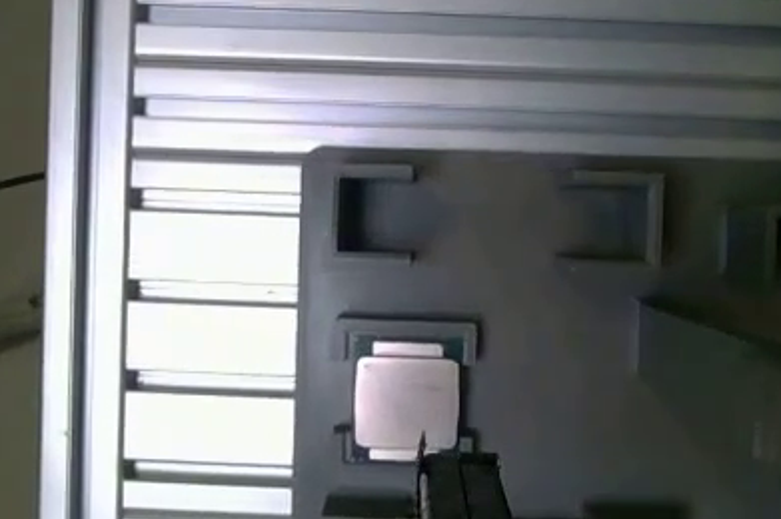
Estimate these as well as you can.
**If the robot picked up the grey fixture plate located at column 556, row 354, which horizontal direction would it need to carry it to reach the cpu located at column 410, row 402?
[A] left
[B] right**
[A] left

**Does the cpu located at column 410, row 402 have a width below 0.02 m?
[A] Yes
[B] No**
[B] No

